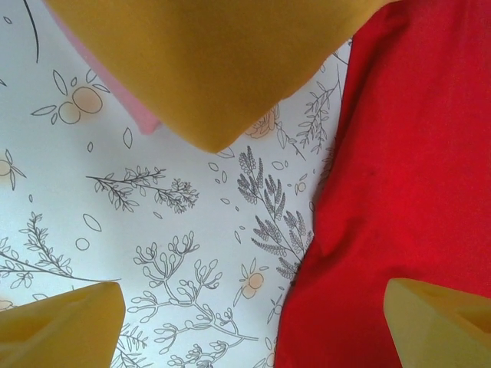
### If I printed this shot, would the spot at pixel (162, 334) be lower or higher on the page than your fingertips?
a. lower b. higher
a.

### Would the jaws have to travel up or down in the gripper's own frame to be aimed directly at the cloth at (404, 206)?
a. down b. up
a.

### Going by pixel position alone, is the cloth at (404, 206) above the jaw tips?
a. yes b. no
a.

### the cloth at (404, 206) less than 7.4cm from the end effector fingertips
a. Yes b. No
b.

